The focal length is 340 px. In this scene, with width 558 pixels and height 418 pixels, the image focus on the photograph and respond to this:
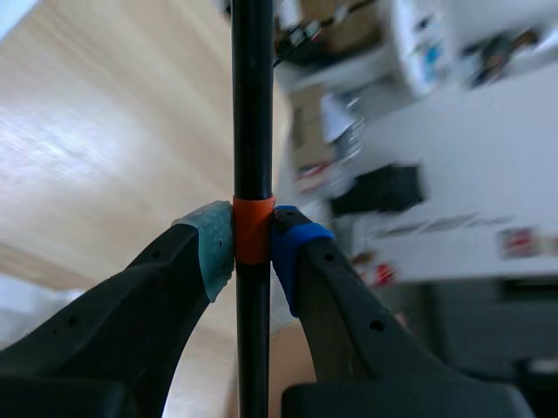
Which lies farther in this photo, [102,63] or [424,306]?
[424,306]

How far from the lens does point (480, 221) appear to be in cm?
211.9

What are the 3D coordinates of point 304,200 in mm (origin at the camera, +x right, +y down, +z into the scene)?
(123, -39, 2100)

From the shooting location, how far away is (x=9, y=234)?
0.771 ft

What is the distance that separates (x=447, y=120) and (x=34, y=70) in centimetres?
222.6

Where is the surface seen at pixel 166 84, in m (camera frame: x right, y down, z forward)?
(-0.130, -0.136, 0.373)

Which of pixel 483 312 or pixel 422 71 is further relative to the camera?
pixel 483 312

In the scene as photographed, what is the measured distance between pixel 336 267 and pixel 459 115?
7.561ft

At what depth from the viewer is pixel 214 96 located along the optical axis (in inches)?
17.19

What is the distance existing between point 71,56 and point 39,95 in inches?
1.98

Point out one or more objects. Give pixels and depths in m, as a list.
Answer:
- black charging rod (251, 104): 0.100 m

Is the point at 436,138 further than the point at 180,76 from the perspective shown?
Yes

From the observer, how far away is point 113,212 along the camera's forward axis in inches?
11.90

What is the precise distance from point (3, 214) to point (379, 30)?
2062 mm

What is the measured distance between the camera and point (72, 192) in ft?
0.903

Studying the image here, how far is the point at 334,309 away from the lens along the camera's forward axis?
0.072 meters

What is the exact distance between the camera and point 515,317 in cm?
390.6

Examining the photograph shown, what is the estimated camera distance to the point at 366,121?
2.307 m
